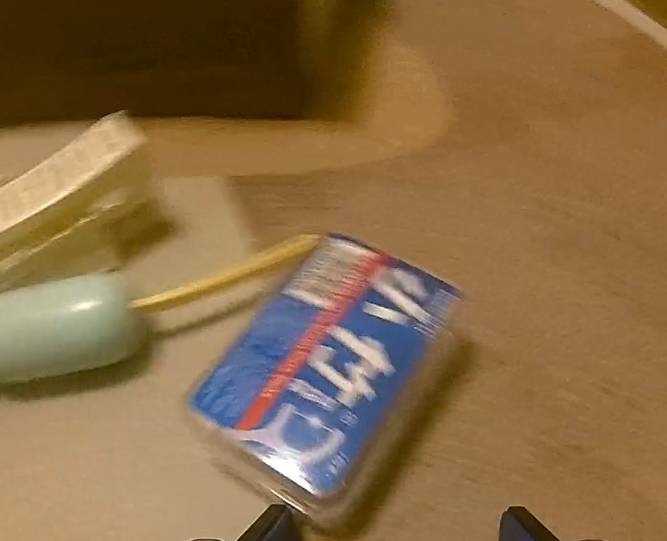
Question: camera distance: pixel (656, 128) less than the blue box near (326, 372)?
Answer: No

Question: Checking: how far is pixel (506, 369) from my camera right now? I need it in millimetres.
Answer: 188

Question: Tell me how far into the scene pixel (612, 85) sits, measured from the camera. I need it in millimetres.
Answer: 300

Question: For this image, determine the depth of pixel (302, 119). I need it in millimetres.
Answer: 275

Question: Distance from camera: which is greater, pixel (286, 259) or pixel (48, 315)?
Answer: pixel (286, 259)

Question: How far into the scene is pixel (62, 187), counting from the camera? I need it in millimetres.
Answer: 194

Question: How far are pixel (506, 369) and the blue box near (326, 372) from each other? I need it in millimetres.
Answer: 70

